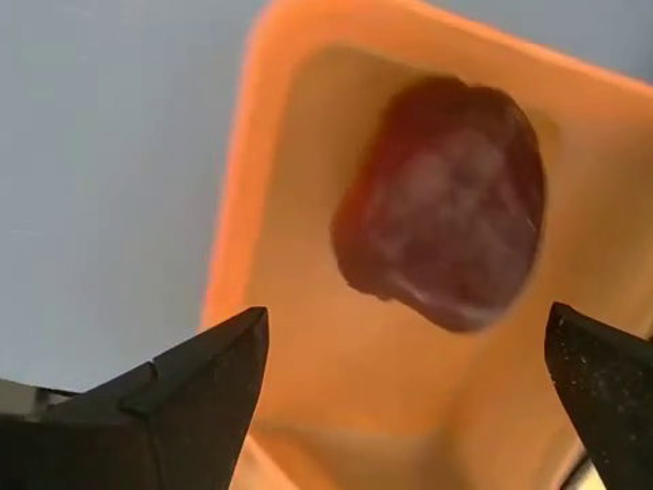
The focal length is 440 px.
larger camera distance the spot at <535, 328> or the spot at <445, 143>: The spot at <535, 328>
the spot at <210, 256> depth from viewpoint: 181 millimeters
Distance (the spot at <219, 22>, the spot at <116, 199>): 74 millimeters
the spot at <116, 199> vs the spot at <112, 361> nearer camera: The spot at <116, 199>
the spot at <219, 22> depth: 148 millimeters
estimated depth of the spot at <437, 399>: 209 millimeters
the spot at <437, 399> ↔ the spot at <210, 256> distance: 125 millimeters
